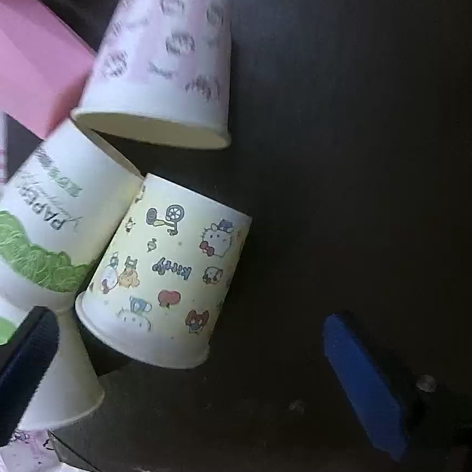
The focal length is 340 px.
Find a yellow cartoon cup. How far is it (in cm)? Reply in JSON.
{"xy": [165, 271], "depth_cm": 13.8}
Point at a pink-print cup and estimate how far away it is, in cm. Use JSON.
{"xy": [165, 57], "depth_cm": 12.4}
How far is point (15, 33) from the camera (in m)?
0.13
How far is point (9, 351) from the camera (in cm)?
7.8
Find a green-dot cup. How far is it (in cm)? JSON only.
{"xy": [57, 386], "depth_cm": 17.0}
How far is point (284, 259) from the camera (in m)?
0.19
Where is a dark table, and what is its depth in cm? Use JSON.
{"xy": [379, 84], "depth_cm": 16.0}
